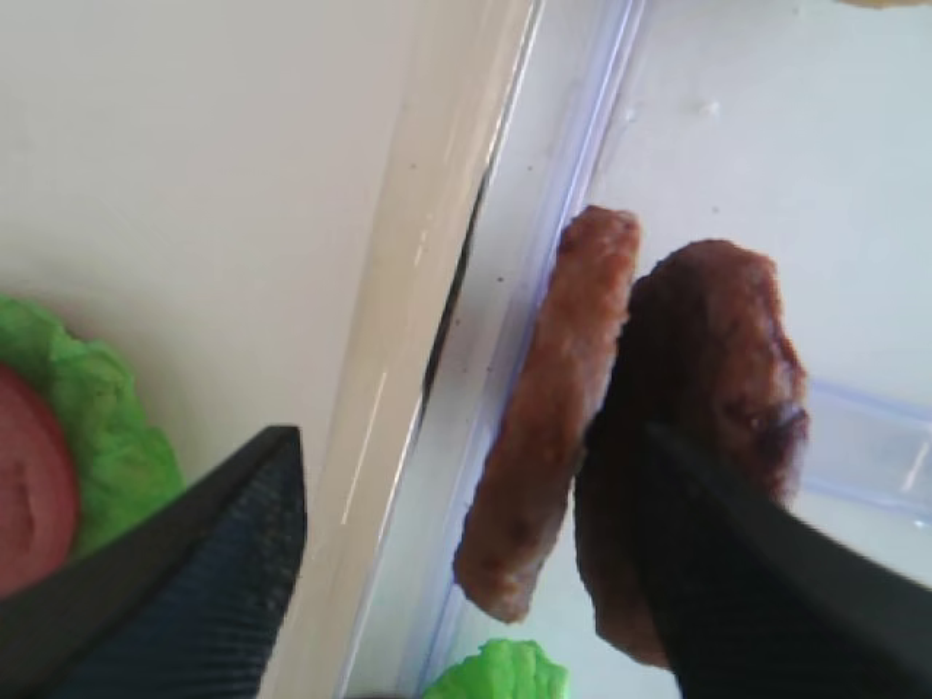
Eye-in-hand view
how far sideways is the outer patty at 522,494 from the tool tip
Answer:
0.9 centimetres to the right
